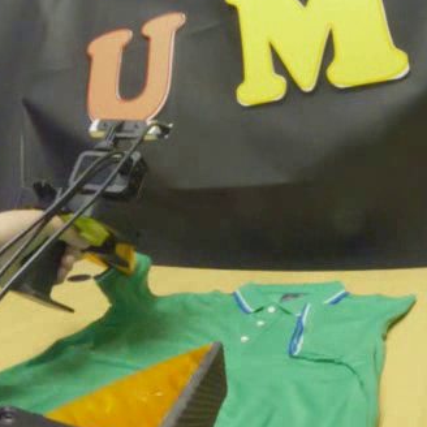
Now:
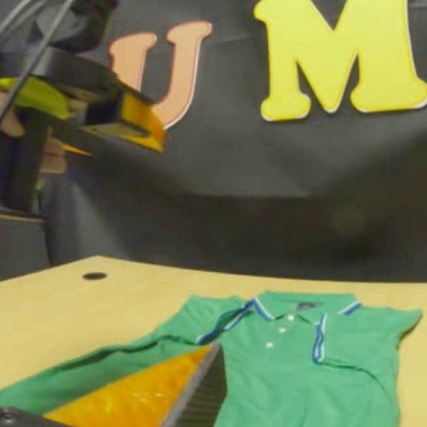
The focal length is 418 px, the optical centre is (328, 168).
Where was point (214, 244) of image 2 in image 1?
[199, 238]
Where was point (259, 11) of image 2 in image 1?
out of view
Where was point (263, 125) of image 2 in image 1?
[240, 111]
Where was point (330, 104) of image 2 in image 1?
[306, 83]
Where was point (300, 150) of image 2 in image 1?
[279, 133]
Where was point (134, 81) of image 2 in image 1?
[112, 78]
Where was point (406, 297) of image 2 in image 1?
[399, 283]
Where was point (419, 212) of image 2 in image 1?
[409, 192]
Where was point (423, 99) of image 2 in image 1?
[403, 69]
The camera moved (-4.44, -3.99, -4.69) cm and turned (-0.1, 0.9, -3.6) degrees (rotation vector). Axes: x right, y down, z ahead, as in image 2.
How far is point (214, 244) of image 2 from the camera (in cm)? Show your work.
In image 1: (199, 238)
Lens distortion: too large to triangulate
Depth ≈ 90.3 cm
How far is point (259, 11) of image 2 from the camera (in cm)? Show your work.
In image 1: out of view, so can't triangulate
Depth ≈ 85.4 cm
